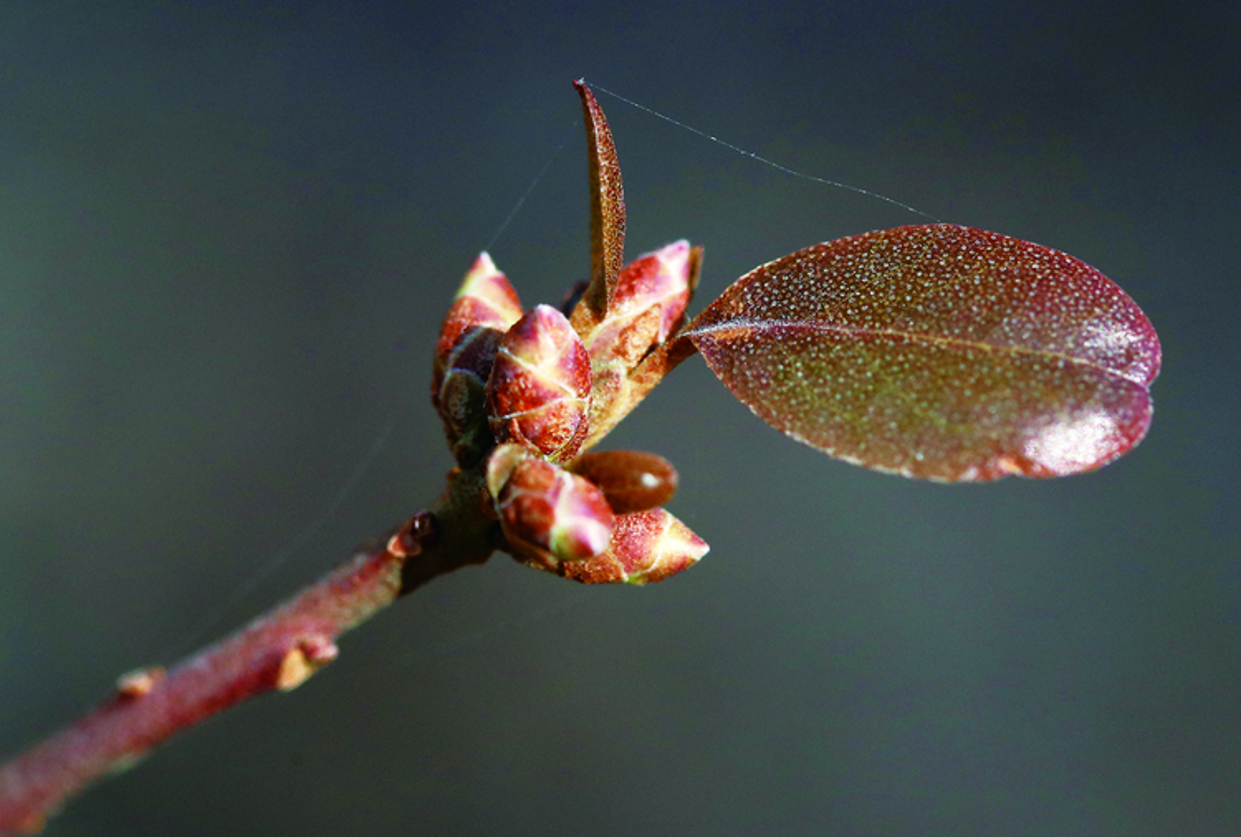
> What would a ruler say the pointed bud at x=472, y=356 is, lengthwise? No need to be exact.
1 centimeter
> Does a 3 centimeters opening suffice to grasp the young leaf at x=937, y=354 across its width?
yes
> What is the longest measurement of the young leaf at x=937, y=354? No need to be exact.
2 centimeters
> How far is the bud cluster from me, looking through this camera? No need to be exact.
5 centimeters
